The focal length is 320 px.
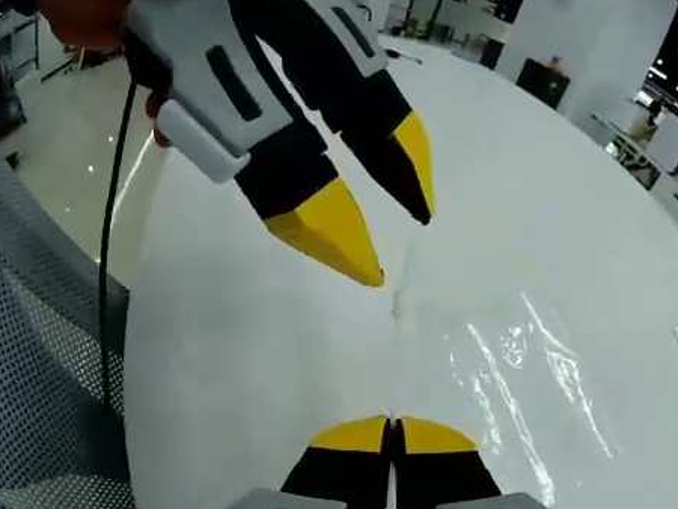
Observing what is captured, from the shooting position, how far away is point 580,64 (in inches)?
58.75

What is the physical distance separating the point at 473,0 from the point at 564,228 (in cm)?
585.3

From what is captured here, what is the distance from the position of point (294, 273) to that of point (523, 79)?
102.01 inches

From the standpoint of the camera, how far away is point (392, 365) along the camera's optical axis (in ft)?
0.639

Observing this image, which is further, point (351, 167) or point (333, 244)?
point (351, 167)

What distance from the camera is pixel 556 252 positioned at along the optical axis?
1.006ft

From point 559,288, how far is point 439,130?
324 millimetres

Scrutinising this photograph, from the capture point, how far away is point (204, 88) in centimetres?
7.7

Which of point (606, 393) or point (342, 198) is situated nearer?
point (342, 198)

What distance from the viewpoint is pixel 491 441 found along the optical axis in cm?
16.1

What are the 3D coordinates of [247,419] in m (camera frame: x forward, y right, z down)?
(0.158, -0.055, 0.092)

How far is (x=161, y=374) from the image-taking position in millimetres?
165

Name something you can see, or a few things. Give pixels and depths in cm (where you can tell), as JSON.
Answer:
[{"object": "black cable", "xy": [104, 253]}, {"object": "round white table", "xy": [586, 223], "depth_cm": 37.0}, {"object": "clear plastic zip bag", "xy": [535, 374]}]

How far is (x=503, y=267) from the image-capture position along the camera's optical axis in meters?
0.274

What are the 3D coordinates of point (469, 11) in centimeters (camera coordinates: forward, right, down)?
(393.5, 202.6, -425.7)

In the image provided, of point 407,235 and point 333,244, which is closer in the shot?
point 333,244

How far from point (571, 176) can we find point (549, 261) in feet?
1.096

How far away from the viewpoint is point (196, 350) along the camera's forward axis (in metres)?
0.182
